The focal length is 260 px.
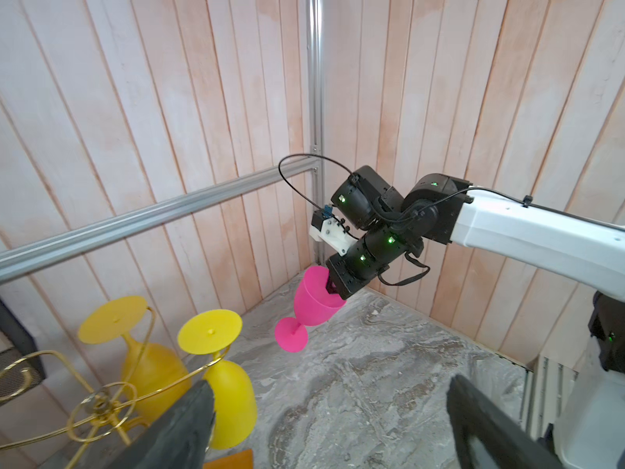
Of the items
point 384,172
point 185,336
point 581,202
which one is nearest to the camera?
point 185,336

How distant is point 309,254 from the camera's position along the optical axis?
3.394 feet

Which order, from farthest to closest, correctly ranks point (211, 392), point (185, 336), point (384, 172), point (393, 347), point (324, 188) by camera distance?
point (324, 188) > point (384, 172) > point (393, 347) > point (185, 336) > point (211, 392)

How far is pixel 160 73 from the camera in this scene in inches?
21.16

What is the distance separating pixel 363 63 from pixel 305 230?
523mm

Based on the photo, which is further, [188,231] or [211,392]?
[188,231]

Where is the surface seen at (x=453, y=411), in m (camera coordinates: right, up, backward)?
(0.048, -0.056, -0.085)

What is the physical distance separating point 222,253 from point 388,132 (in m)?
0.553

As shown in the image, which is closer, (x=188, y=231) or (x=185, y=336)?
(x=185, y=336)

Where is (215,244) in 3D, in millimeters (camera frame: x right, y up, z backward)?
(-256, -25, -723)

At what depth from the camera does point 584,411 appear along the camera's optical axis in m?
0.315

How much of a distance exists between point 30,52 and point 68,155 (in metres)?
0.136

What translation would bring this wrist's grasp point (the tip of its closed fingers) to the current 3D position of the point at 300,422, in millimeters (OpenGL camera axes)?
(-28, -321, -460)

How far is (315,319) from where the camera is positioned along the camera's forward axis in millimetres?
464

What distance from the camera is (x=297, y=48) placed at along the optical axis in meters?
0.731

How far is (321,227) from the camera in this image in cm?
45.6

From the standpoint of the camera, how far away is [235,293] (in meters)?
0.812

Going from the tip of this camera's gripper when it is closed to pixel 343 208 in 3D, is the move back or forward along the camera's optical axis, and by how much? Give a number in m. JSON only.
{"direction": "forward", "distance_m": 0.289}

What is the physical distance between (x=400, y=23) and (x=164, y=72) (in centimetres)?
52.4

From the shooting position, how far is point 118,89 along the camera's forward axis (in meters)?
0.500

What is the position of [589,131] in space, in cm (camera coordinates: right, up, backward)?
(51.8, 18.1, -46.3)

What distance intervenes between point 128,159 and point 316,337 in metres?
0.582

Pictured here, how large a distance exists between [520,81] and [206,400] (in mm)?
701

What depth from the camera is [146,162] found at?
0.560 metres

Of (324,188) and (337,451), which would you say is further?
(324,188)

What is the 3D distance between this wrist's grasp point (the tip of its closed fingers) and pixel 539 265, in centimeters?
31.3

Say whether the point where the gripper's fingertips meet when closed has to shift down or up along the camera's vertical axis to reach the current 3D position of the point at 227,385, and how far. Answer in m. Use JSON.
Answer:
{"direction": "down", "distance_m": 0.141}
